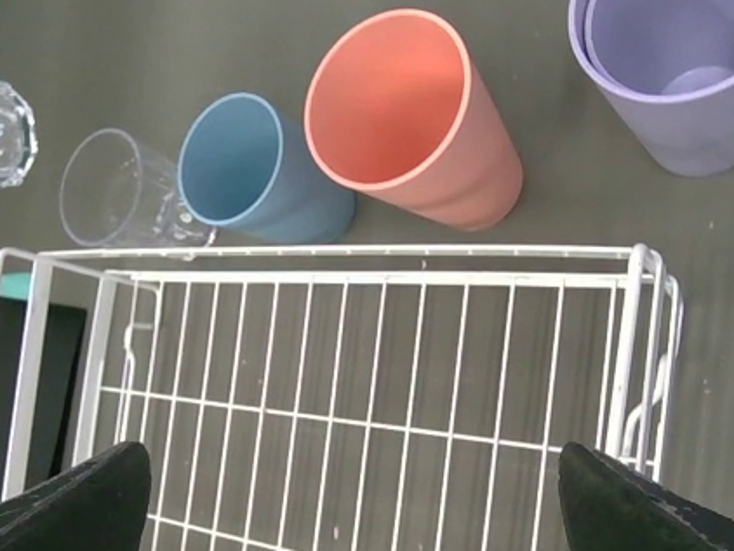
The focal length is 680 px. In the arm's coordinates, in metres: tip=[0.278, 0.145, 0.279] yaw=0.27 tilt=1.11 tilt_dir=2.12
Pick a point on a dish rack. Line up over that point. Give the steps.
Dish rack: pixel (353, 414)
Going straight down, the gripper lands at: (591, 470)
Offset right in the image: about -0.151 m
Offset up in the image: about 0.038 m
Image right, in the arm's axes = (cos(yaw), sin(yaw)) = (cos(0.27), sin(0.27)) = (0.964, 0.267)
Image up, in the arm's axes = (-sin(yaw), cos(yaw)) = (-0.267, 0.964)
Move = offset right * image right + offset up * image up = -0.151 * (0.964, 0.267) + 0.038 * (-0.267, 0.964) = (-0.156, -0.004) m
Target = tip + move = (0.278, 0.145) + (-0.156, -0.004) = (0.122, 0.141) m
Length of the move = sqrt((-0.156)^2 + (-0.004)^2) = 0.156 m
Lined up before the move (within 0.02 m)? 0.156 >= 0.02, so no
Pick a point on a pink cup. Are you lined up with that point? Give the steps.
Pink cup: pixel (402, 122)
Going straight down, the gripper lands at: (591, 470)
Offset right in the image: about -0.082 m
Offset up in the image: about 0.196 m
Image right, in the arm's axes = (cos(yaw), sin(yaw)) = (cos(0.27), sin(0.27)) = (0.964, 0.267)
Image up, in the arm's axes = (-sin(yaw), cos(yaw)) = (-0.267, 0.964)
Move = offset right * image right + offset up * image up = -0.082 * (0.964, 0.267) + 0.196 * (-0.267, 0.964) = (-0.131, 0.167) m
Target = tip + move = (0.278, 0.145) + (-0.131, 0.167) = (0.147, 0.312) m
Length of the move = sqrt((-0.131)^2 + 0.167^2) = 0.212 m
Lined up (within 0.02 m)? 0.212 >= 0.02, so no
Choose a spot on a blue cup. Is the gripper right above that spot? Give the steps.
Blue cup: pixel (249, 174)
Going straight down, the gripper lands at: (591, 470)
Offset right in the image: about -0.195 m
Offset up in the image: about 0.191 m
Image right, in the arm's axes = (cos(yaw), sin(yaw)) = (cos(0.27), sin(0.27)) = (0.964, 0.267)
Image up, in the arm's axes = (-sin(yaw), cos(yaw)) = (-0.267, 0.964)
Move = offset right * image right + offset up * image up = -0.195 * (0.964, 0.267) + 0.191 * (-0.267, 0.964) = (-0.239, 0.132) m
Target = tip + move = (0.278, 0.145) + (-0.239, 0.132) = (0.039, 0.277) m
Length of the move = sqrt((-0.239)^2 + 0.132^2) = 0.273 m
Lined up (within 0.02 m)? 0.273 >= 0.02, so no
